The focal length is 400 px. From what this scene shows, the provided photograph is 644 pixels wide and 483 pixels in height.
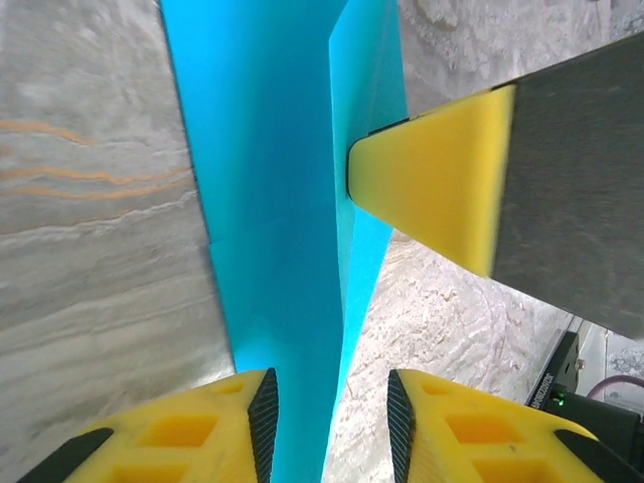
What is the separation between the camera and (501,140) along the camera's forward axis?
0.228 feet

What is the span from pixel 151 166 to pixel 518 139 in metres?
0.074

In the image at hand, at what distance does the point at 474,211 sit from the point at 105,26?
0.080m

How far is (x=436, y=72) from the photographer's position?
0.553 feet

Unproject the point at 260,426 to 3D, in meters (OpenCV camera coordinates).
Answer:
(-0.013, 0.036, 0.077)

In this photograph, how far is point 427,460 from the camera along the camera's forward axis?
0.061 metres

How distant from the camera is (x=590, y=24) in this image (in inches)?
13.86

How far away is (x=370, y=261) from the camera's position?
0.459ft

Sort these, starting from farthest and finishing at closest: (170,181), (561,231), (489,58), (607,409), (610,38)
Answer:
(610,38)
(607,409)
(489,58)
(170,181)
(561,231)

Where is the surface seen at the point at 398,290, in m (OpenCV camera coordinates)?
(0.029, 0.020, 0.162)

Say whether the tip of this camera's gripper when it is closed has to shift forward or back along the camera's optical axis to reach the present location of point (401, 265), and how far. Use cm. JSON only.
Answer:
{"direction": "forward", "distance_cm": 6.9}

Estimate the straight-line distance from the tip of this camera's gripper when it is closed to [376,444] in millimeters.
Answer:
85

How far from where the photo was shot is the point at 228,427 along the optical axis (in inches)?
2.53

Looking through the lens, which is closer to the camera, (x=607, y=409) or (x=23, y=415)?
(x=23, y=415)

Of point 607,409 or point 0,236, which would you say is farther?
point 607,409

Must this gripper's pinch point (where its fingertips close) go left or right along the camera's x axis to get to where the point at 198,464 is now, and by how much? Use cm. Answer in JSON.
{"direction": "left", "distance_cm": 1.9}

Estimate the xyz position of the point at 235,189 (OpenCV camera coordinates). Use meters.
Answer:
(-0.022, -0.013, 0.097)

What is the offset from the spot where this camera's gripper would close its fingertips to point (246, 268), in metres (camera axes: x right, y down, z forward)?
(-0.022, -0.028, 0.008)

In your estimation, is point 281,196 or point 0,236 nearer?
point 0,236

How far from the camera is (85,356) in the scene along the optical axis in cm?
8.0

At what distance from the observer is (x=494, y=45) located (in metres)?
0.209

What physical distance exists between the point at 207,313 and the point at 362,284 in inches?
2.30

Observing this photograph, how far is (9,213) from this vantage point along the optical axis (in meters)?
0.069

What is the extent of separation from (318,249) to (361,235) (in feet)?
0.114

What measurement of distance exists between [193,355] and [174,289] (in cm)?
1.8

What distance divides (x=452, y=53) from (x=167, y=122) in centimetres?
14.1

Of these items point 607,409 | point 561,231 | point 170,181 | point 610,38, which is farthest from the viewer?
point 610,38
